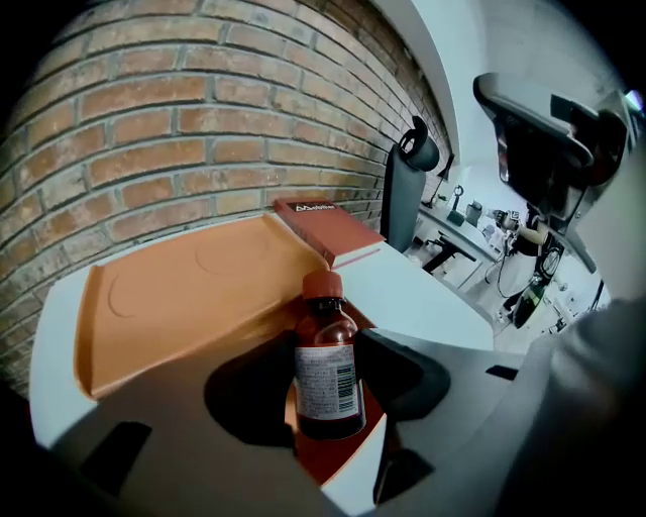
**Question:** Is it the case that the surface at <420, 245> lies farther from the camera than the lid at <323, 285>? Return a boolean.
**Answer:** true

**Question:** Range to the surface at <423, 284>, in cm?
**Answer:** 28.6 centimeters

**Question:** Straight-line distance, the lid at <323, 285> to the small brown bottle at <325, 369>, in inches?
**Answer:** 2.0 inches

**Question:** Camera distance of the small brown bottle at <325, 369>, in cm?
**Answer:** 7.4 centimeters

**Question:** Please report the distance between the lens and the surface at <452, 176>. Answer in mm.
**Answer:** 1605 millimeters

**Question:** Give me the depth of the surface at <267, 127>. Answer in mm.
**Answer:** 249 millimeters

